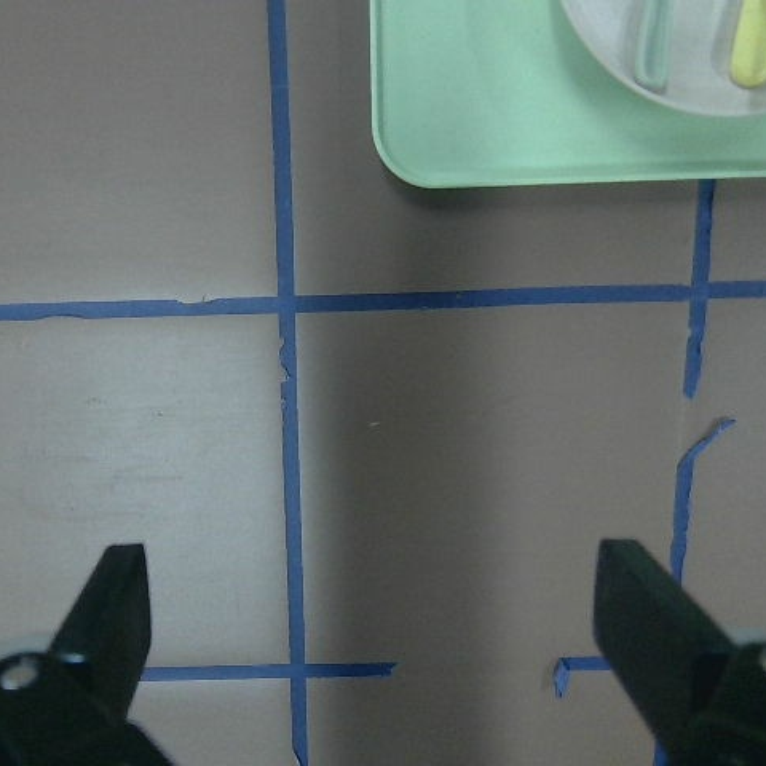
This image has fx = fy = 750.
the white plate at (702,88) forward separation from fingertips along the gripper's pointing direction: 29.3 centimetres.
Fingers up or down in cam image for the white plate: Up.
the white plate horizontal side vs hand: Right.
